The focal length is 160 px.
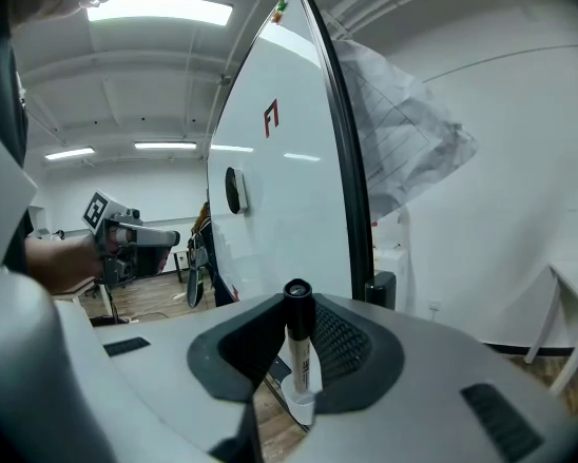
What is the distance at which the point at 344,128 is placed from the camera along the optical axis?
0.133 metres

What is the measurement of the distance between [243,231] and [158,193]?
4762mm

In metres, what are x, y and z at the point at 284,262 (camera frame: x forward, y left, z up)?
(0.278, 0.008, -0.054)

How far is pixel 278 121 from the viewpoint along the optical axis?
0.750 feet

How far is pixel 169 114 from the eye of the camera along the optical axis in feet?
7.933

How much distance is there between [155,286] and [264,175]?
428.6cm

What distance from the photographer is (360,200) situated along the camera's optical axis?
0.138m

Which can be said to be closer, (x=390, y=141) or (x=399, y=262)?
(x=390, y=141)

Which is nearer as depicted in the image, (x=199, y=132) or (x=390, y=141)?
(x=390, y=141)

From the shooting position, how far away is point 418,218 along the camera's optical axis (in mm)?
1000

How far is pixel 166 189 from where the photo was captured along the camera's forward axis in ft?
12.114

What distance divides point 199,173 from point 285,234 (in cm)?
492.1

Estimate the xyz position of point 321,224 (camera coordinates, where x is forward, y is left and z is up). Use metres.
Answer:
(0.187, -0.039, 0.009)

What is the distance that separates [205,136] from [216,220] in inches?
136.88

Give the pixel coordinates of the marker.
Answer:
(300, 344)

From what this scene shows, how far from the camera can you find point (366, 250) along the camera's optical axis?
0.465 ft

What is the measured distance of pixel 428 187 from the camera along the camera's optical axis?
0.114 metres

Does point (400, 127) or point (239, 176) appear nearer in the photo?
point (400, 127)
